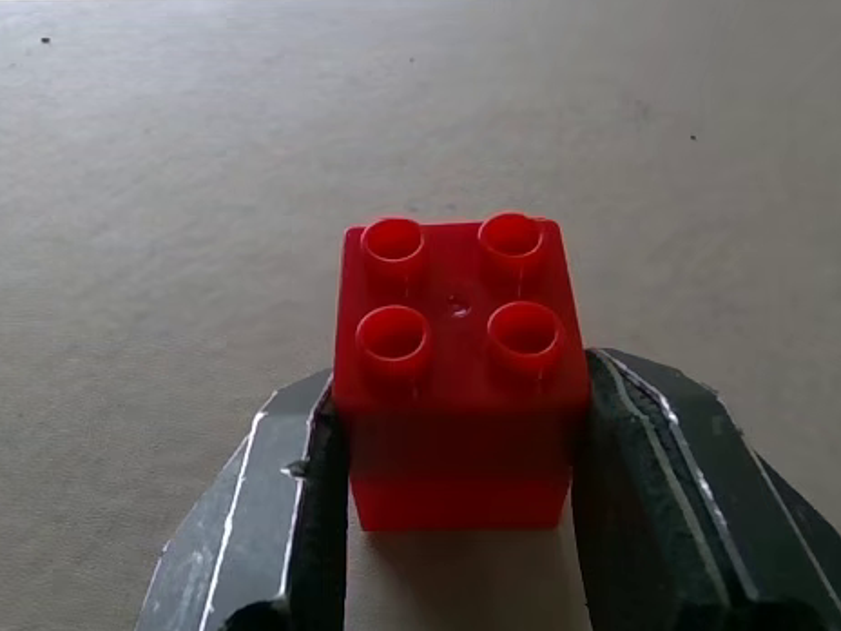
(1) How wide does the red cube measure (millimeters)?
Solution: 29
(2) Length of the red cube (longest side) (millimeters)?
Solution: 42
(3) Could you estimate how far the red cube is from the camera (millimeters)?
Solution: 85
